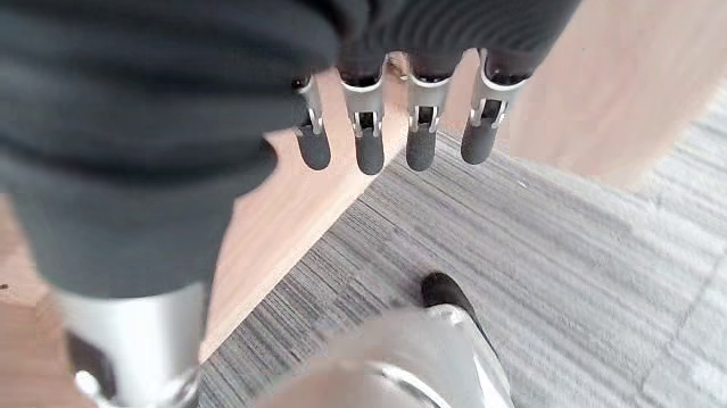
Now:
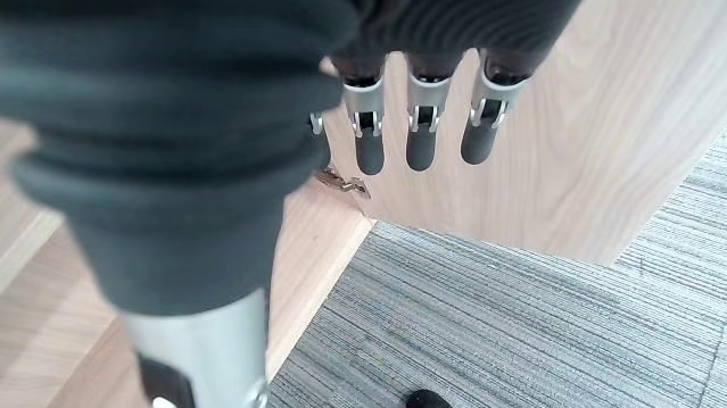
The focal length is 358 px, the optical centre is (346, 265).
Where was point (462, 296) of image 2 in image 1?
[489, 207]
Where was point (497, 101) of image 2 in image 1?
on the gripper
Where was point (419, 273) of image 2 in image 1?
[452, 182]
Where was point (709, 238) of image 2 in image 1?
[725, 186]
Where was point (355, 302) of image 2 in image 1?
[388, 200]
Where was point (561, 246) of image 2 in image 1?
[593, 159]
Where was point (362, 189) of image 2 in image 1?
hidden
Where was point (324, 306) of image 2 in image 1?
[359, 199]
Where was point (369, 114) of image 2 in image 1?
on the gripper
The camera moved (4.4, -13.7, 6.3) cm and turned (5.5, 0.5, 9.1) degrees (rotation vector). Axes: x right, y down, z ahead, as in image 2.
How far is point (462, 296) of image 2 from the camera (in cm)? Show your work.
In image 1: (489, 207)
Lens distortion: small
With the camera's turn undone = (489, 207) rotated by (-5.5, -0.5, -9.1) degrees = (475, 221)
Parallax in y = 221 - 296 = -75 px
Pixels from centre = 221 - 265 = -44 px
Depth = (focal length · move down - pixels from centre · move ahead) / parallax = (358 · (-13.7) - (-44) · 6.3) / (-75) = (-4904.6 - (-277.2)) / (-75) = -4627.4 / (-75) = 61.7 cm
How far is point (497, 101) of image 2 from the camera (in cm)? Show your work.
In image 1: it moves with the camera, so can't triangulate
Depth ≈ 13.6 cm
